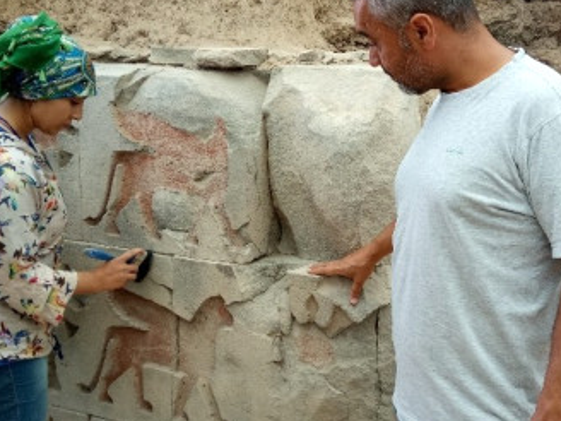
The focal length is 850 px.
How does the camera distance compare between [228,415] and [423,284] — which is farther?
[228,415]

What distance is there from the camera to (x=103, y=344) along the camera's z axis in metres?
2.94

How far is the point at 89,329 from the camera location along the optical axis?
9.70 feet

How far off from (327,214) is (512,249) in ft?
3.11

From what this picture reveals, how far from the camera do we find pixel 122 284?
105 inches

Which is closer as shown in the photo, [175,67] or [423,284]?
[423,284]

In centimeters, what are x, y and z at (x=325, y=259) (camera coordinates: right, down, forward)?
(14, 15, 257)

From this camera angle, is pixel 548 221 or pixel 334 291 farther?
pixel 334 291

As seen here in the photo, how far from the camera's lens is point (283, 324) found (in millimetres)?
2571

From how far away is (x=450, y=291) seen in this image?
5.37 ft

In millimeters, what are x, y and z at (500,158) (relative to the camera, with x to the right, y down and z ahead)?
(406, -96, 1551)

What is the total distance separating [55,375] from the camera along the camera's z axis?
309 centimetres

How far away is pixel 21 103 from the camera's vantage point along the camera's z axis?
2.40 m

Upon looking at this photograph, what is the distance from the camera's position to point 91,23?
3.11 m

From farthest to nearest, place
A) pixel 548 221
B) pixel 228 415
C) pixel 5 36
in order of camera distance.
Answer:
pixel 228 415
pixel 5 36
pixel 548 221

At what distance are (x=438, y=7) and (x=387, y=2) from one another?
0.10 metres

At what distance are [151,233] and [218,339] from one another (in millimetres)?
404

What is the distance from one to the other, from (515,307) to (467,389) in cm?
19

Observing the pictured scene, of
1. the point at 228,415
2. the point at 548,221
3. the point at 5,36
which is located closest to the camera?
the point at 548,221

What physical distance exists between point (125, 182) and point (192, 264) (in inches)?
14.2

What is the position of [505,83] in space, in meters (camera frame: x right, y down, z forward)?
(0.43, -0.24, 1.60)

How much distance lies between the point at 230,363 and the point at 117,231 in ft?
1.90

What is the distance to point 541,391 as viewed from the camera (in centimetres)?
158
